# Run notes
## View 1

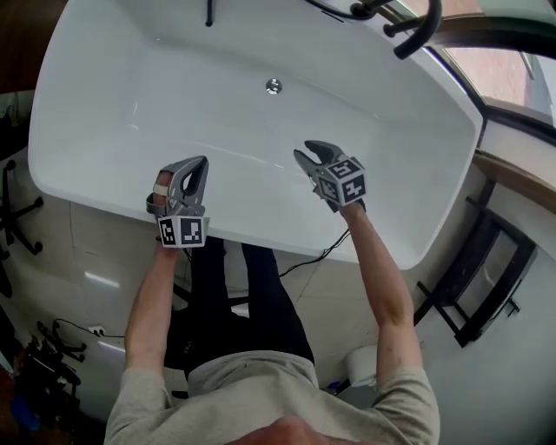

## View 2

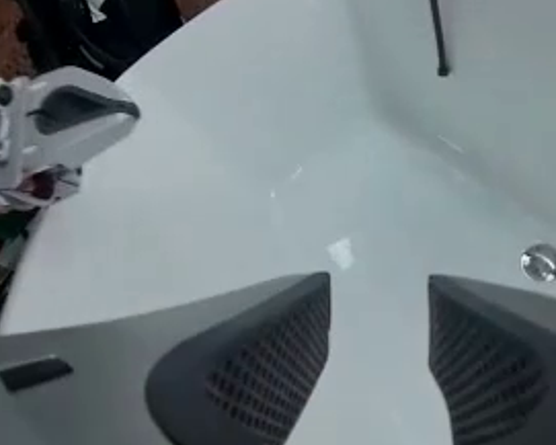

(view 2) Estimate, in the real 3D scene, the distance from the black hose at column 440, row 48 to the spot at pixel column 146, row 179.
Best guess: 68.3 cm.

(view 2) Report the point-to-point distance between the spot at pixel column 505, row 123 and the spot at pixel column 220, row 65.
That's roughly 62.4 cm.

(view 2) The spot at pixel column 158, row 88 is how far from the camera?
Looks like 67.1 cm.

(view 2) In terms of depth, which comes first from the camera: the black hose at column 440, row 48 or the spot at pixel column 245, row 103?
Should be the black hose at column 440, row 48.

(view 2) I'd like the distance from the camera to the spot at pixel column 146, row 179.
It's roughly 72.6 cm from the lens.

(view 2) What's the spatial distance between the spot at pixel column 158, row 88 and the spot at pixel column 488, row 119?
Best guess: 70.0 cm.

